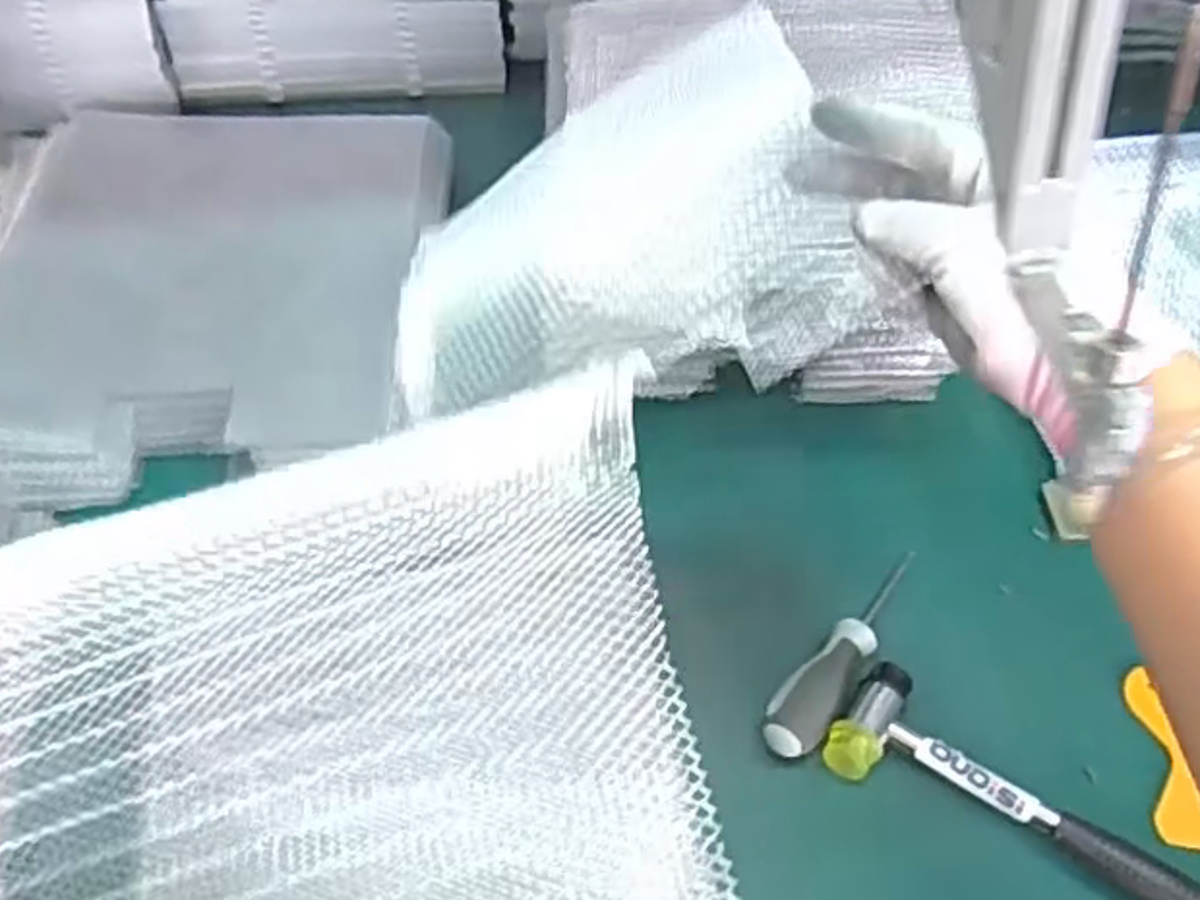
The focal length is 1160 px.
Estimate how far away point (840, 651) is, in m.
0.61
